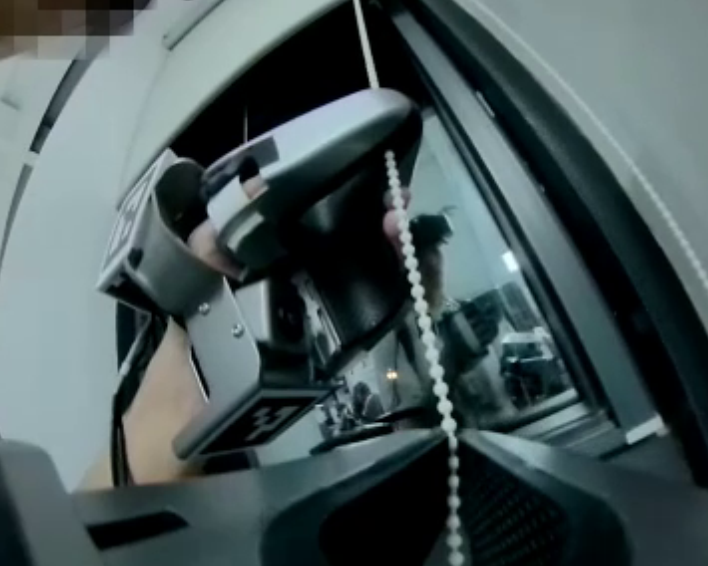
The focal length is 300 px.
closer one (the surface at 417,56, the surface at 503,152): the surface at 503,152
sensor-to-surface at 220,234 distance: 0.138 m
dist the surface at 693,401 to the surface at 198,297: 0.296 m
estimated depth of the surface at 250,347: 0.113 m
measured distance the surface at 417,56 to the surface at 220,234: 0.378 m
